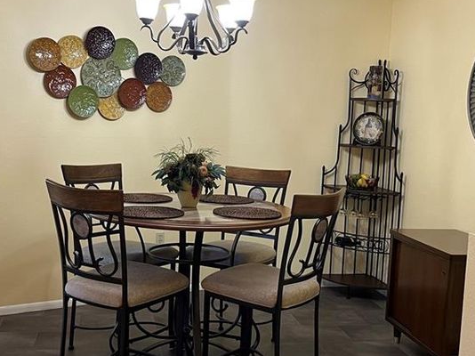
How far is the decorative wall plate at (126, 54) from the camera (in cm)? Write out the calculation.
Opposite edges: (125, 37), (125, 70)
Physical size ≈ 22.8 cm
Apparent size = 70 − 37 = 33 px
Focal length ≈ 610 px
Distance = focal length × physical size ÷ apparent size = 610 × 22.8 ÷ 33 = 421.5 cm
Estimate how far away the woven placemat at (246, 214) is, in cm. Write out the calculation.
Opposite edges: (212, 212), (281, 214)
Physical size ≈ 34.9 cm
Apparent size = √((281 − 212)² + (214 − 212)²) = 69 px
Distance = focal length × physical size ÷ apparent size = 610 × 34.9 ÷ 69 = 308.5 cm
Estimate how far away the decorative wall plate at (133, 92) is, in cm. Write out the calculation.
Opposite edges: (132, 77), (132, 111)
Physical size ≈ 23.8 cm
Apparent size = 111 − 77 = 34 px
Distance = focal length × physical size ÷ apparent size = 610 × 23.8 ÷ 34 = 427.0 cm
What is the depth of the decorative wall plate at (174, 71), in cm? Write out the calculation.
Opposite edges: (172, 55), (172, 87)
Physical size ≈ 23.0 cm
Apparent size = 87 − 55 = 32 px
Distance = focal length × physical size ÷ apparent size = 610 × 23.0 ÷ 32 = 438.4 cm
